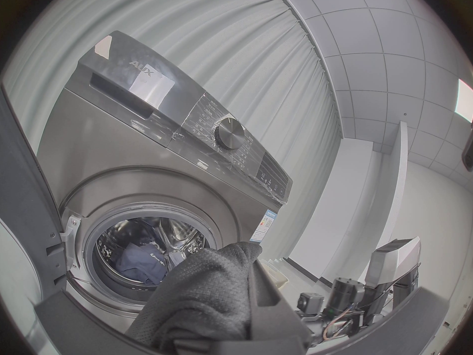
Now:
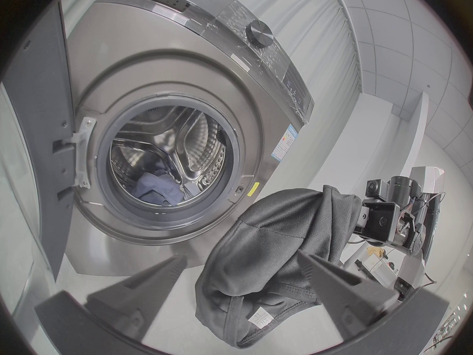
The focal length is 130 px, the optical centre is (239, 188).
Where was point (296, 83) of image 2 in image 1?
[272, 172]
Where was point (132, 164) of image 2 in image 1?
[119, 228]
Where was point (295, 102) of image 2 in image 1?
[271, 191]
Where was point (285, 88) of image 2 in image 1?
[259, 182]
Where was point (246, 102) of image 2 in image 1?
[219, 203]
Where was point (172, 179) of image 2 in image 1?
[157, 248]
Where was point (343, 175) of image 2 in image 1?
[334, 221]
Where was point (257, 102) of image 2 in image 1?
[230, 201]
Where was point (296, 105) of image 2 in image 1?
[271, 193]
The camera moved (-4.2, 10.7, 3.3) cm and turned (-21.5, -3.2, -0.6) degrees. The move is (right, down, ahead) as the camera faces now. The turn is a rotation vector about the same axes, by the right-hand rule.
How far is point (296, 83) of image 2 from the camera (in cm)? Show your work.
Same point in image 1: (272, 172)
Lens distortion: too large to triangulate
Estimated depth ≈ 26.2 cm
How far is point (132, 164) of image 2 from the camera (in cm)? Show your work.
Same point in image 1: (119, 228)
Lens distortion: too large to triangulate
Estimated depth ≈ 45.0 cm
